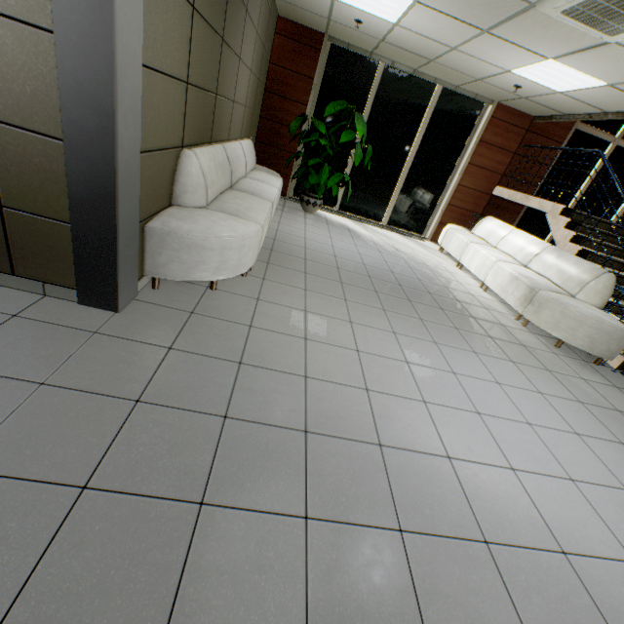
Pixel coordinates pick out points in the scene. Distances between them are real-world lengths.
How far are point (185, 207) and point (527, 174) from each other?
7.63 m

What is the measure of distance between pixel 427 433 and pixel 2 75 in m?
3.32

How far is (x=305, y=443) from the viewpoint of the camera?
1.87m

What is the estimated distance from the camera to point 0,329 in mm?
1937

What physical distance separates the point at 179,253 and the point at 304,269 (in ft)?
6.17

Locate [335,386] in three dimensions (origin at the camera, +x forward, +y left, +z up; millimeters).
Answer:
(2381, -182, -569)

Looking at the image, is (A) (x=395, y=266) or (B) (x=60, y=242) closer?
(B) (x=60, y=242)

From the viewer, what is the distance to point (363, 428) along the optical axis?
2104 mm

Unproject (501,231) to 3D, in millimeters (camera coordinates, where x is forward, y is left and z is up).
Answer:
(6656, -4046, 1716)

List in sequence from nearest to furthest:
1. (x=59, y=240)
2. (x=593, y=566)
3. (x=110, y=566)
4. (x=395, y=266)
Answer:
(x=110, y=566) < (x=593, y=566) < (x=59, y=240) < (x=395, y=266)

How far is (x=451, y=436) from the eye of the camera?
2287mm

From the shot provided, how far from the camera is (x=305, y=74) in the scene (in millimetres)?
6660

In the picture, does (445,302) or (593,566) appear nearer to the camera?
(593,566)

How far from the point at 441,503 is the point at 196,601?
1332 millimetres

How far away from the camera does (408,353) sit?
3.11 meters

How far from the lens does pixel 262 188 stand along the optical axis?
4.75 metres

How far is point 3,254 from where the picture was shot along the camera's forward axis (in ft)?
7.09

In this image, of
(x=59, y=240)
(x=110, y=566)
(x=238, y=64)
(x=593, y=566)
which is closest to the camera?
(x=110, y=566)

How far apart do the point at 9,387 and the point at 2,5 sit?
190cm

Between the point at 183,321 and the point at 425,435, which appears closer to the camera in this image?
the point at 425,435

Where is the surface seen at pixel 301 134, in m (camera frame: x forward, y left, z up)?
(6.62, 0.22, 3.78)

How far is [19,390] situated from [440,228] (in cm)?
880

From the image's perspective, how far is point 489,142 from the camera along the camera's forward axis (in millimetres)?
7379
